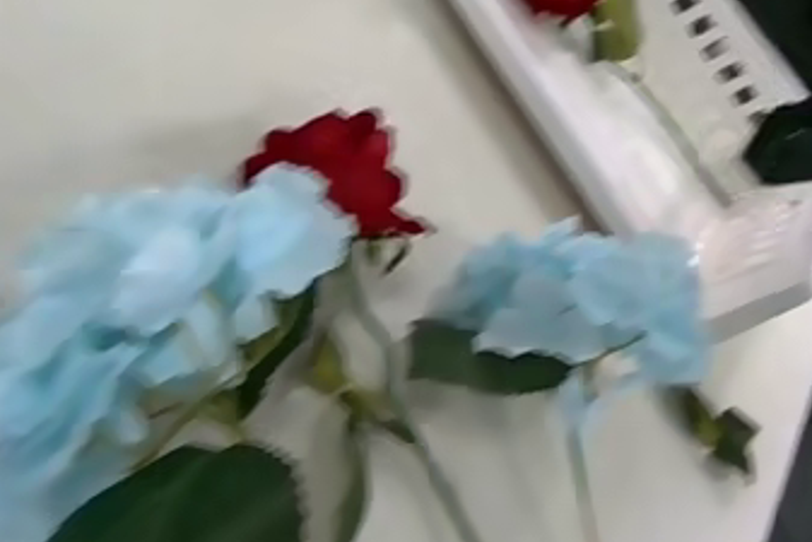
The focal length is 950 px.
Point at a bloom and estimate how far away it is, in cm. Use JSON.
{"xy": [567, 292], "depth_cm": 48.0}
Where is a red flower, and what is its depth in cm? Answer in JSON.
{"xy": [355, 157], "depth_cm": 45.5}
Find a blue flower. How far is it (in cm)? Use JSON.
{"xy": [109, 314], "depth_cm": 31.6}
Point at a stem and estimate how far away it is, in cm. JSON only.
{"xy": [434, 473], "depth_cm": 48.3}
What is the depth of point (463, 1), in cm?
66.2
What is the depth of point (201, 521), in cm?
30.9
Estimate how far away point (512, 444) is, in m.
0.537
